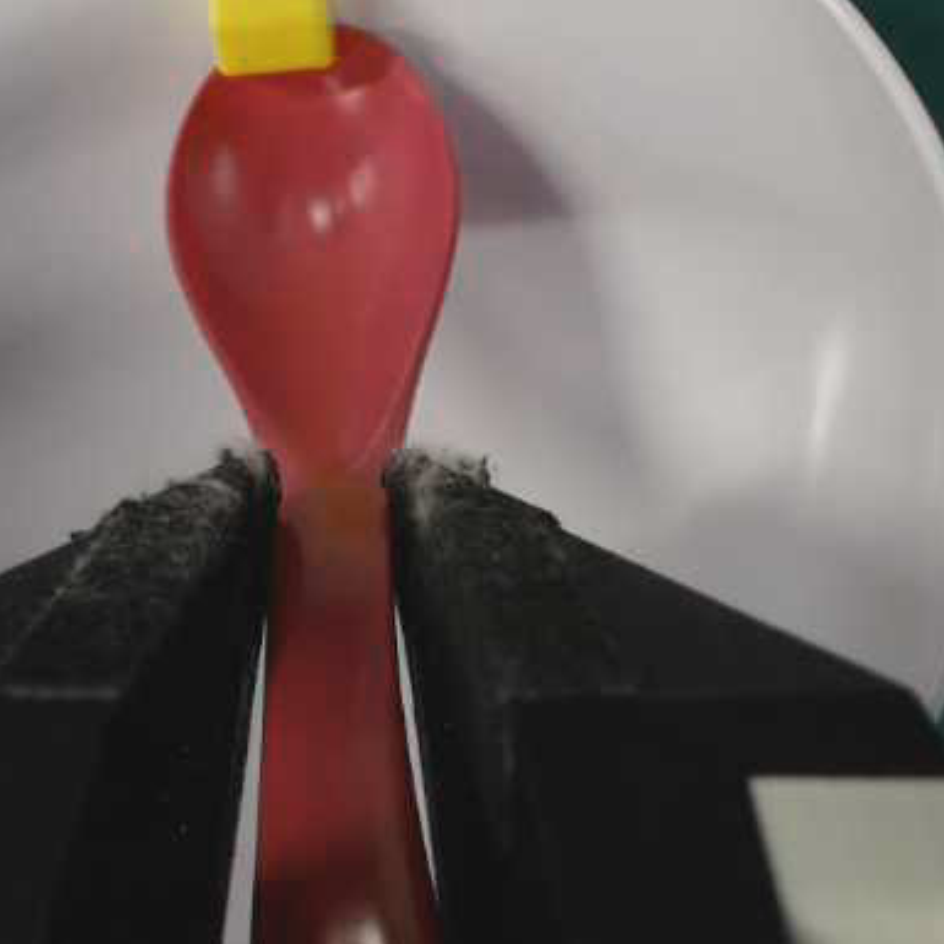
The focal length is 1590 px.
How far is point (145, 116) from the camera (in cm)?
22.3
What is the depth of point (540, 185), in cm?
22.3
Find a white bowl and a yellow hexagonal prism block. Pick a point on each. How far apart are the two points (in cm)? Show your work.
White bowl: pixel (734, 263), depth ≈ 20.7 cm
Yellow hexagonal prism block: pixel (270, 15), depth ≈ 19.6 cm
Difference in the image plane ≈ 6.6 cm
Depth difference = 20.7 − 19.6 = 1.1 cm
Straight-line distance = √(difference in the image plane² + depth difference²) = √(6.6² + 1.1²) = 6.7 cm
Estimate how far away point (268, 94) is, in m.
0.197
